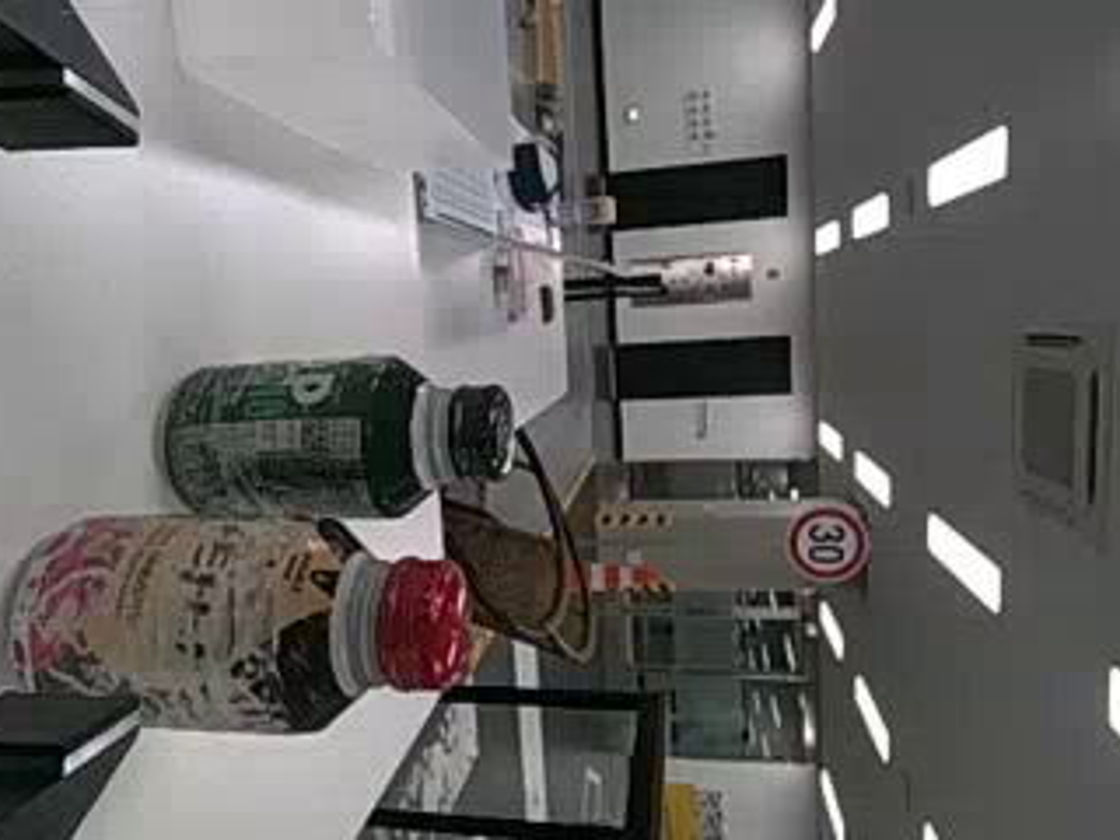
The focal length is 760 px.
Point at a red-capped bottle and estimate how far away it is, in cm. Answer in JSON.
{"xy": [232, 621], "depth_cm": 20.3}
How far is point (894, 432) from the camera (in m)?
6.272
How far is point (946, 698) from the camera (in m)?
5.166
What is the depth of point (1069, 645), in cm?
347.0
